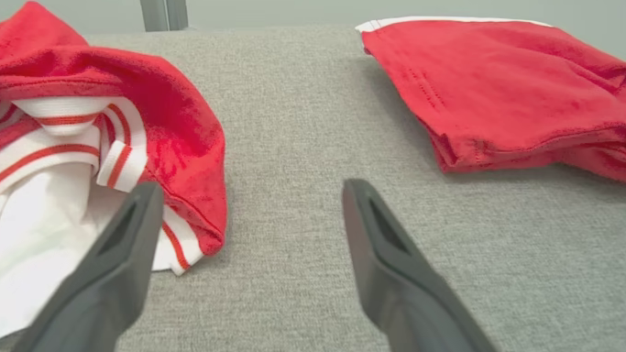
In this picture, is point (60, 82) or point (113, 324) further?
point (60, 82)

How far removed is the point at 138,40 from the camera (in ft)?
1.30

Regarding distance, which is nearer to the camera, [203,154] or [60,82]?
[60,82]

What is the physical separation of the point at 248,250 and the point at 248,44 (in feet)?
0.78

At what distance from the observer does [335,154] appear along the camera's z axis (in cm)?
26.9

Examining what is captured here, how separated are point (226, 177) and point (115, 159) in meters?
0.07

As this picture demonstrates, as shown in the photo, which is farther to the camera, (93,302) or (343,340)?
(343,340)

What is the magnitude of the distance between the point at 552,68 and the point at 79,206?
0.896 ft

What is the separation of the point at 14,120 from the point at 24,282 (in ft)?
0.23

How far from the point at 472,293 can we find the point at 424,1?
667 millimetres

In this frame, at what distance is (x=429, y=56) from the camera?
29.4cm

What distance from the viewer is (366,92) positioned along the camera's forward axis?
32.9 cm

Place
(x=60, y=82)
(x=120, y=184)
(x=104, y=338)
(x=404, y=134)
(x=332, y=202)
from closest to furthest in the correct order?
(x=104, y=338)
(x=60, y=82)
(x=120, y=184)
(x=332, y=202)
(x=404, y=134)

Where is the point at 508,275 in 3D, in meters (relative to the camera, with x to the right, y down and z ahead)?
(0.085, 0.044, 0.220)

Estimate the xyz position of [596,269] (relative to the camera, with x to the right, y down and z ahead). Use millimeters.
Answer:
(127, 42, 229)

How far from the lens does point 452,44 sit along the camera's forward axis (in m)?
0.30

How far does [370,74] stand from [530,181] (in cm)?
13.6

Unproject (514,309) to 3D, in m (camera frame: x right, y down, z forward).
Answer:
(0.083, 0.056, 0.207)

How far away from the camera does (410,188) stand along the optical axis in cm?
25.4

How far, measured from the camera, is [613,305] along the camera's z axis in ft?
0.71

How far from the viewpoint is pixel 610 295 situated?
21.9 cm

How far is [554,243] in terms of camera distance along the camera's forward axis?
0.24 metres

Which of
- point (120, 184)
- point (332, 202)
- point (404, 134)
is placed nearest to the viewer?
point (120, 184)
